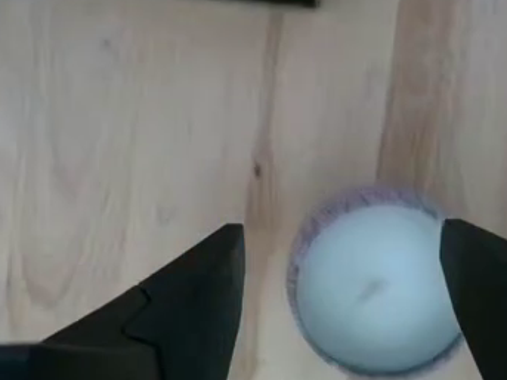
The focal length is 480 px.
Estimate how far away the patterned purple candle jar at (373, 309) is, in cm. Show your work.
Real size ≈ 6.0 cm
Endpoints: (354, 191), (384, 376)
Size in the image = √((384 − 354)² + (376 − 191)²) = 187 px
Depth = focal length × real size / size in the image = 480 × 6.0 / 187 = 15.4 cm
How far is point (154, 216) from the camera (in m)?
0.189
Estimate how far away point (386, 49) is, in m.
0.179
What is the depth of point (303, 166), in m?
0.184
